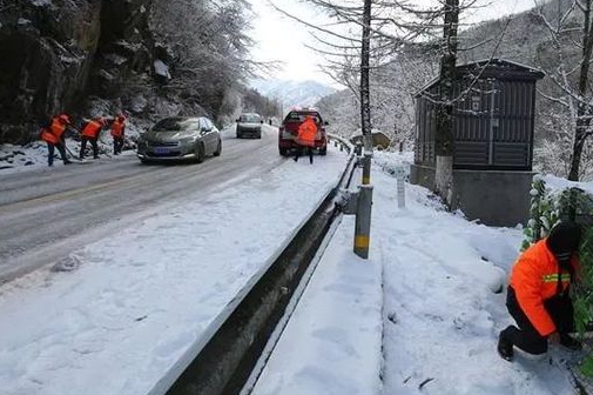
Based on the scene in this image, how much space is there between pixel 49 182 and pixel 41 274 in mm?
7107

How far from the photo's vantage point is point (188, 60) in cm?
3268

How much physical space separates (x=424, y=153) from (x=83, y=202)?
38.6ft

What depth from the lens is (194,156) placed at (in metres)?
15.7

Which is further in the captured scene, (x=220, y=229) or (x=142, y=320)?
(x=220, y=229)

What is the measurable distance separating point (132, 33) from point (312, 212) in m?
21.8

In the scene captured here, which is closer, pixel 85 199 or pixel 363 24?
pixel 85 199

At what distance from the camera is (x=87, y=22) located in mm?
18430

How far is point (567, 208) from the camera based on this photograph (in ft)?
13.6

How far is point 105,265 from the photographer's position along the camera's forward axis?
5.44m

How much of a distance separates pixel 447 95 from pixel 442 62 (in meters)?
0.86

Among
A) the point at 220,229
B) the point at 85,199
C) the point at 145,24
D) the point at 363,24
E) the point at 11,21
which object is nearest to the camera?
the point at 220,229

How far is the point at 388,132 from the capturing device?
44.2m

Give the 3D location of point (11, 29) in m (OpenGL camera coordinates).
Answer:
(-8.17, 4.89, -14.07)

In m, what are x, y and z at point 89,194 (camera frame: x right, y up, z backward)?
(-4.10, 0.09, -9.82)

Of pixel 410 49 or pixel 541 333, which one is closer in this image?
pixel 541 333

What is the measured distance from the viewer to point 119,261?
5548 mm

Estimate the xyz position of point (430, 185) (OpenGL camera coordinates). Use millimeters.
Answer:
(4481, 418, -14858)

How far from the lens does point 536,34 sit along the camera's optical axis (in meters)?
11.6

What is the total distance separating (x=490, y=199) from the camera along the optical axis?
45.6ft

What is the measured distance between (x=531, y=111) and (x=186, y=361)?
15.1 metres

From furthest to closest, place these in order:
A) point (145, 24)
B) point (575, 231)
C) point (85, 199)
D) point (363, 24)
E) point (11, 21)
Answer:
point (145, 24) > point (11, 21) > point (363, 24) > point (85, 199) > point (575, 231)

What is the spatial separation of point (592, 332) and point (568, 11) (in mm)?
6730
